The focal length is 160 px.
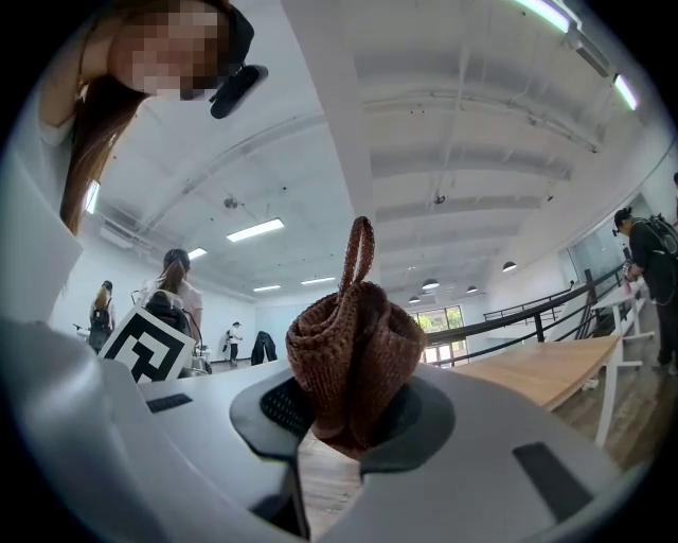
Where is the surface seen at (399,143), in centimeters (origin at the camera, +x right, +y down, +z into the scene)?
(91.8, -210.8, 208.5)

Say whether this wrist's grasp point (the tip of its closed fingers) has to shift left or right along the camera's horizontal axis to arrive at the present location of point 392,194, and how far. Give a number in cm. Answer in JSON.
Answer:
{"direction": "right", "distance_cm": 113.4}

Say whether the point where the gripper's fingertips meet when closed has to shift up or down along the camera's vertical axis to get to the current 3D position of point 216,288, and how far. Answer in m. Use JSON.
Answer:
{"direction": "down", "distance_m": 0.530}

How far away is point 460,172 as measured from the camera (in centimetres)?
256.3

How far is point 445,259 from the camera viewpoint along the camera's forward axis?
5851 millimetres

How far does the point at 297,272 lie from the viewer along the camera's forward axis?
659.5cm

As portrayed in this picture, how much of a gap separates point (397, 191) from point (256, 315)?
7808 millimetres

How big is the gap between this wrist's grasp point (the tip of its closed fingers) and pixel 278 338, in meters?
7.642

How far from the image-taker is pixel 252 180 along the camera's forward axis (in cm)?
263.9

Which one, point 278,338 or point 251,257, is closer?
point 251,257

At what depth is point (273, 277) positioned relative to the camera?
6.866 metres

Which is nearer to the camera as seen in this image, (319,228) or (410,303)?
(319,228)

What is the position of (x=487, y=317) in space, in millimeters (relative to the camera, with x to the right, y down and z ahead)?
(7366, 2176, 6387)

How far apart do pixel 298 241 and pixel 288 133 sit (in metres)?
3.190

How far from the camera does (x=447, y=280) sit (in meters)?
7.066

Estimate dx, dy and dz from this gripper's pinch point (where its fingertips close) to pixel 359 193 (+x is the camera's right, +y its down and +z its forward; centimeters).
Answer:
(14.9, -73.8, 116.1)

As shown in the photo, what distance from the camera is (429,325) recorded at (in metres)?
7.199

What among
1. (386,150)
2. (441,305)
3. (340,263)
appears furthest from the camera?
(441,305)

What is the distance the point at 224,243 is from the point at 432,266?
7897 millimetres

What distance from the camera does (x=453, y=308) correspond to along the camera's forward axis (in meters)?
7.150

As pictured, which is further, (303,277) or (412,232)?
(303,277)

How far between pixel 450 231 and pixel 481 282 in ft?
15.194

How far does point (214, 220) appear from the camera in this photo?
3396 mm

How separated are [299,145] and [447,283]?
8022 millimetres

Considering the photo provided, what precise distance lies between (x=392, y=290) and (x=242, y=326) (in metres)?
7.510

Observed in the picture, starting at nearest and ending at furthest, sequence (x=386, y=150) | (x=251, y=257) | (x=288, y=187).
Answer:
(x=386, y=150) → (x=288, y=187) → (x=251, y=257)

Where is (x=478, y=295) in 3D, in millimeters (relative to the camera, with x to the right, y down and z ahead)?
(7180, 1090, 7017)
